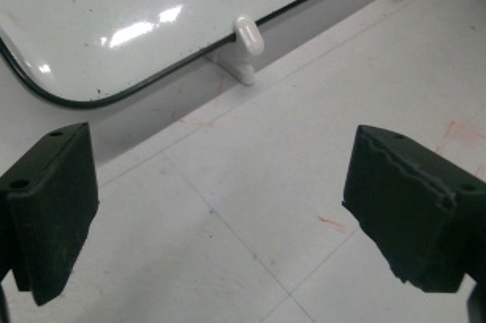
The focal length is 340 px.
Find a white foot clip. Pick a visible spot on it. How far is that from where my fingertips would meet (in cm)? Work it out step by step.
Where the fingertips would meet: at (216, 162), depth ≈ 10.8 cm
White foot clip: at (235, 54), depth ≈ 19.7 cm
Forward = object depth − fingertip depth = 19.7 − 10.8 = 8.9 cm
Right of the fingertips ≈ 1.5 cm
Down from the fingertips ≈ -6.6 cm
Straight-line distance = √(forward² + right² + down²) = √(8.9² + 1.5² + (-6.6)²) = 11.2 cm
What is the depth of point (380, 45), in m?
0.239
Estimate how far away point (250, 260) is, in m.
0.153
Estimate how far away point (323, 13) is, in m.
0.255
